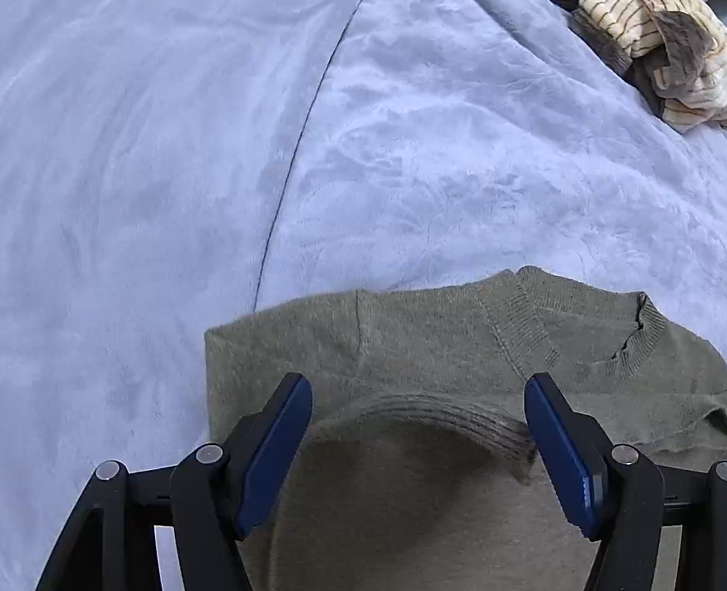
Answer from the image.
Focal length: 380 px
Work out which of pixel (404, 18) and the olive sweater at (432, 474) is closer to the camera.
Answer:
the olive sweater at (432, 474)
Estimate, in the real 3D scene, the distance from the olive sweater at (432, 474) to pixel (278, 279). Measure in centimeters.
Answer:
14.4 centimetres
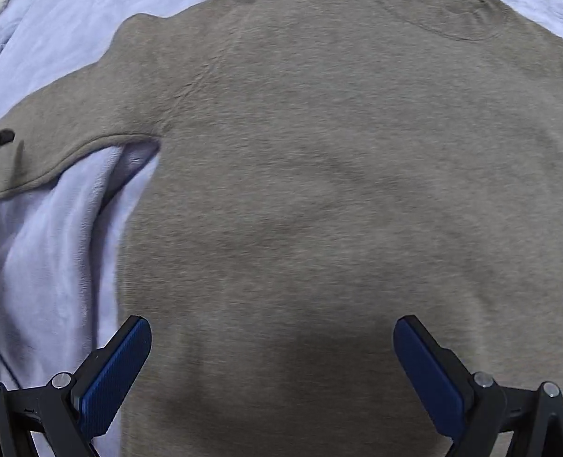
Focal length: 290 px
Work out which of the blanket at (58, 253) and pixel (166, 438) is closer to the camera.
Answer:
pixel (166, 438)
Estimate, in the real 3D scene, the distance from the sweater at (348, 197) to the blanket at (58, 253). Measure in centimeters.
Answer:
20.2 centimetres
